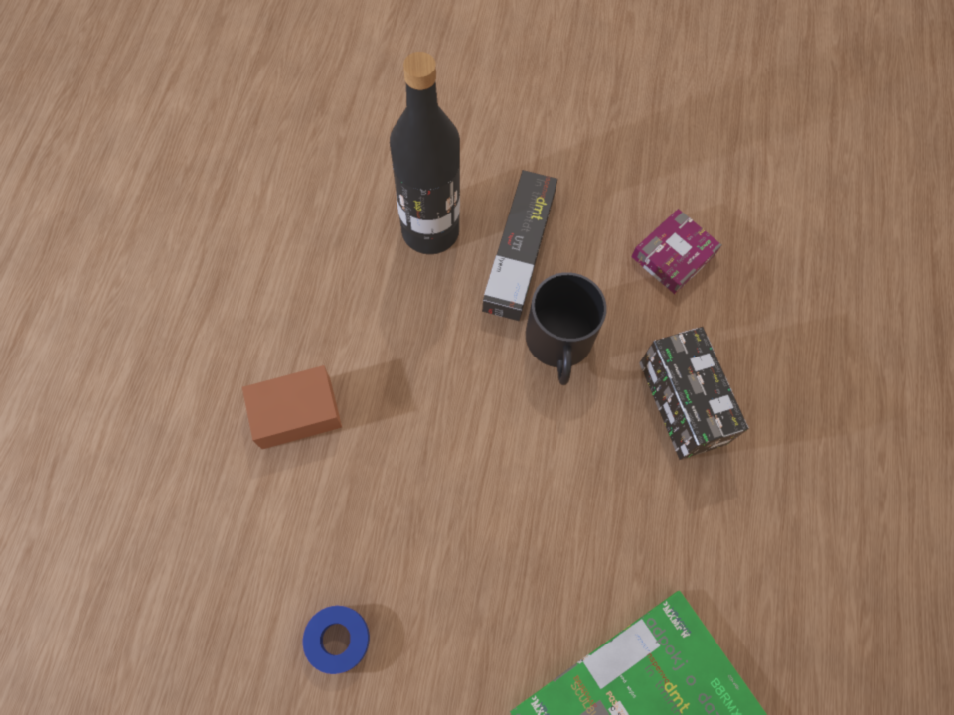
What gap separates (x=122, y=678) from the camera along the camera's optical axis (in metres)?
0.792

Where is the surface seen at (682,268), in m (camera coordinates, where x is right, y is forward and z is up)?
(0.256, 0.947, 0.111)

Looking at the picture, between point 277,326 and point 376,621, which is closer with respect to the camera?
point 376,621

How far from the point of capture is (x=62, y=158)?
3.322ft

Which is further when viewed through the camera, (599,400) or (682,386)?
(599,400)

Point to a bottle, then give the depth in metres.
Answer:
[425, 163], 0.795 metres

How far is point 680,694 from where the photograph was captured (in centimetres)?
78.8

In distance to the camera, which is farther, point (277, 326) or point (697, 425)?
point (277, 326)

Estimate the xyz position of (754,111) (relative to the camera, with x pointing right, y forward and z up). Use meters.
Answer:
(0.390, 1.066, 0.346)

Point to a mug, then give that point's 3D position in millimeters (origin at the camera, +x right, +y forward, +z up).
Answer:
(566, 318), at (112, 944, 49)

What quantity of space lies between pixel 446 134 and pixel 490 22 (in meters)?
0.420

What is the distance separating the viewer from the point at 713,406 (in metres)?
0.834

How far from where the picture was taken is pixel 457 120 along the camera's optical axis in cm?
104.9

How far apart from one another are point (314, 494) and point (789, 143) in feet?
2.580

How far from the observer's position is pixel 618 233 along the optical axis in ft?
3.256

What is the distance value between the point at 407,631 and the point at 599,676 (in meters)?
0.207

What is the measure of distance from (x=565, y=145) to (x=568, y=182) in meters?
0.059

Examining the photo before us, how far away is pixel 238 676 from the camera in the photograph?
79.5cm

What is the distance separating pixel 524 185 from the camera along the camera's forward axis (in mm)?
972
